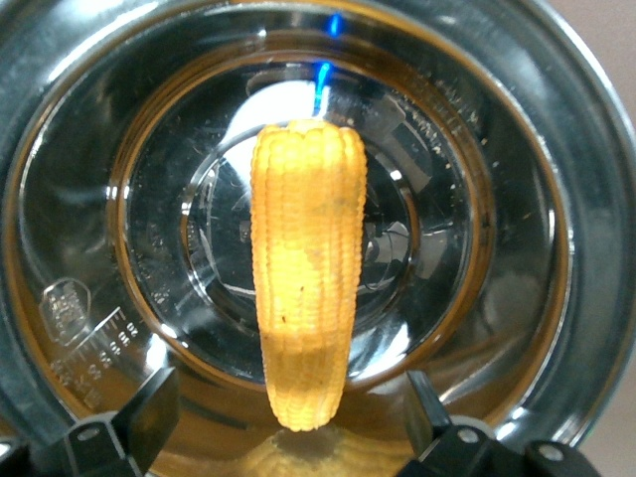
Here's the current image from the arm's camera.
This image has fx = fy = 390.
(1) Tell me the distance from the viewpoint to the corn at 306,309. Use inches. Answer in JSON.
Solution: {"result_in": 6.5}
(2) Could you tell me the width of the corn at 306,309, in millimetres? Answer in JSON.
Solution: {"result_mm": 48}
